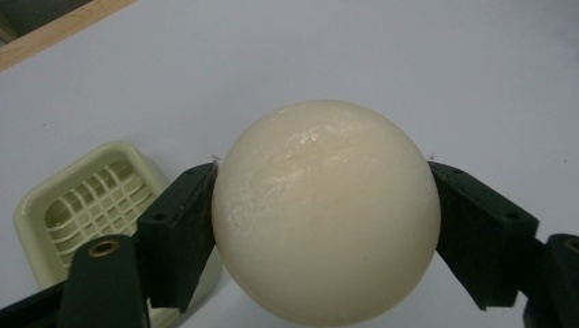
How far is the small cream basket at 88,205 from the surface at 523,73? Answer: 0.359 metres.
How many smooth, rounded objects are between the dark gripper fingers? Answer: There is one rounded object between the fingers.
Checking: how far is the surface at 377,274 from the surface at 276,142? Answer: 0.042 metres.
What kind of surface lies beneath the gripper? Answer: A plain, pale whitish surface
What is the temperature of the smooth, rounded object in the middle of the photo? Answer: I can't tell its temperature from a photo.
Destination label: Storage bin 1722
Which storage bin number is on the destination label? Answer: The label gives storage bin 1722.
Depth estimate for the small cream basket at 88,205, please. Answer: 0.204 metres.
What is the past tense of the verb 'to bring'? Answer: Brought
